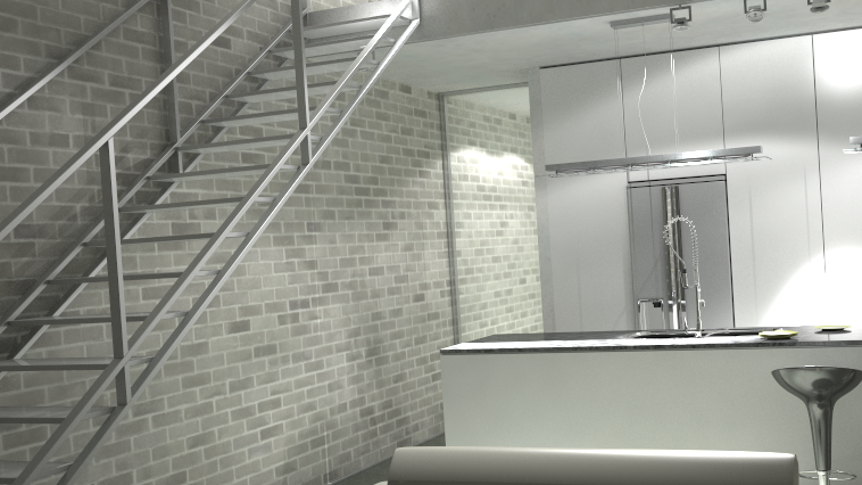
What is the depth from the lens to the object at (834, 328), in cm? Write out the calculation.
Edge pixels: (816, 329), (850, 328)
Physical size parallel to the image plane ≈ 20.6 cm
Apparent size = √((850 - 816)² + (329 - 328)²) = 34 px
Focal length ≈ 1010 px
Depth = focal length × physical size / apparent size = 1010 × 20.6 / 34 = 611.9 cm
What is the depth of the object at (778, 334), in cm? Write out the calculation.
Edge pixels: (759, 334), (797, 334)
Physical size parallel to the image plane ≈ 21.9 cm
Apparent size = 797 - 759 = 38 px
Depth = focal length × physical size / apparent size = 1010 × 21.9 / 38 = 582.1 cm
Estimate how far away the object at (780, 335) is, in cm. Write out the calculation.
Edge pixels: (759, 335), (797, 334)
Physical size parallel to the image plane ≈ 21.9 cm
Apparent size = √((797 - 759)² + (335 - 334)²) = 38 px
Depth = focal length × physical size / apparent size = 1010 × 21.9 / 38 = 582.1 cm
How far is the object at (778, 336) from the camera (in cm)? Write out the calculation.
Edge pixels: (759, 335), (797, 335)
Physical size parallel to the image plane ≈ 21.9 cm
Apparent size = 797 - 759 = 38 px
Depth = focal length × physical size / apparent size = 1010 × 21.9 / 38 = 582.1 cm
